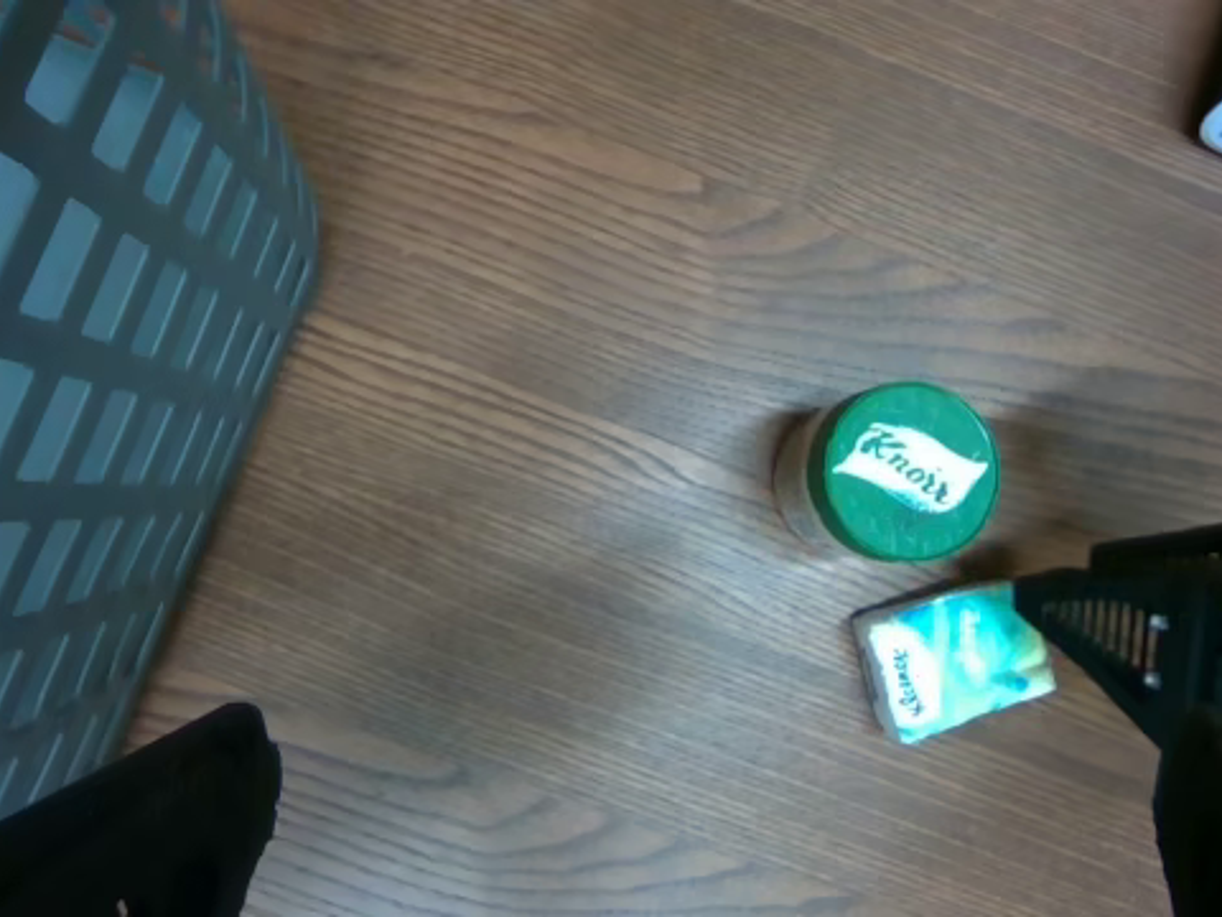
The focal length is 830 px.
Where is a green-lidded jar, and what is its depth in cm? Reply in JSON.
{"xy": [887, 462], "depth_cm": 29.4}
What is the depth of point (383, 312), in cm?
36.6
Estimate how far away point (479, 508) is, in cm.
36.4
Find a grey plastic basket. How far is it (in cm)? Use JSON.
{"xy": [90, 212], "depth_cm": 17.8}
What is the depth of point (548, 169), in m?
0.38
